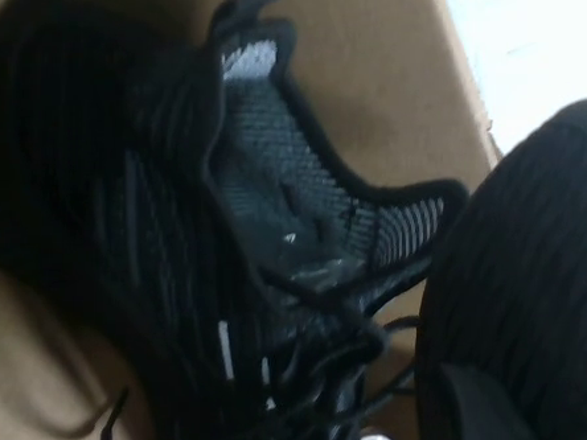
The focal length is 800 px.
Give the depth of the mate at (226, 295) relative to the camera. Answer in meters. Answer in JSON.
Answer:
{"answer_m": 0.216}
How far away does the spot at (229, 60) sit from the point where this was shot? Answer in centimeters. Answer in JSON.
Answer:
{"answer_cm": 18.9}
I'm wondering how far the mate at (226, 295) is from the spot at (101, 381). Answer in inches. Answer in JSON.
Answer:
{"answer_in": 3.1}
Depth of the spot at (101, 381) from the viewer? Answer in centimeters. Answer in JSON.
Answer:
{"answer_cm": 27.0}
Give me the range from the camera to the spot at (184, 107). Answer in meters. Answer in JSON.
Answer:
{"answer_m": 0.182}
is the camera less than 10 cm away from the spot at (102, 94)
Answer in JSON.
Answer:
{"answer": false}
